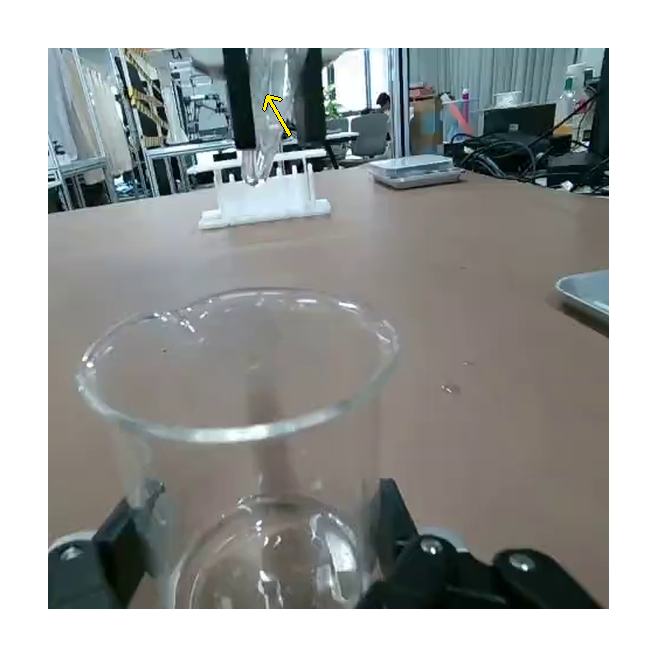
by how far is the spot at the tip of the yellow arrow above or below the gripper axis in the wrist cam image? up 15.3 cm
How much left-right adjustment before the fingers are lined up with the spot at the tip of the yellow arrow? left 0.4 cm
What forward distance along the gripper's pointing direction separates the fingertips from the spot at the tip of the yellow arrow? ~6.4 cm
